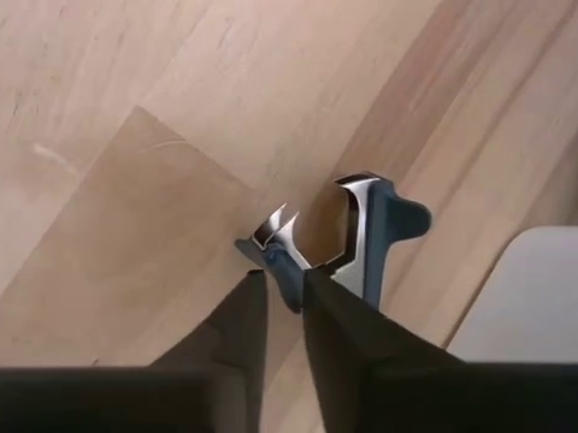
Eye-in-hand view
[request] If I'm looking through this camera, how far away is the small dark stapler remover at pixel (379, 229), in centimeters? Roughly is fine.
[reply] roughly 13 cm
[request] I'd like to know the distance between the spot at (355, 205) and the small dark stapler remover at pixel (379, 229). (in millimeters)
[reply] roughly 12 mm
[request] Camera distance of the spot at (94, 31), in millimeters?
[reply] roughly 111 mm
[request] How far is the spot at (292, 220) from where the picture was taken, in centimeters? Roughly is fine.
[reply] roughly 14 cm
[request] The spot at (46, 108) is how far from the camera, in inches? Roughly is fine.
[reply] roughly 4 in
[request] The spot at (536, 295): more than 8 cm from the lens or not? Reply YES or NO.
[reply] YES
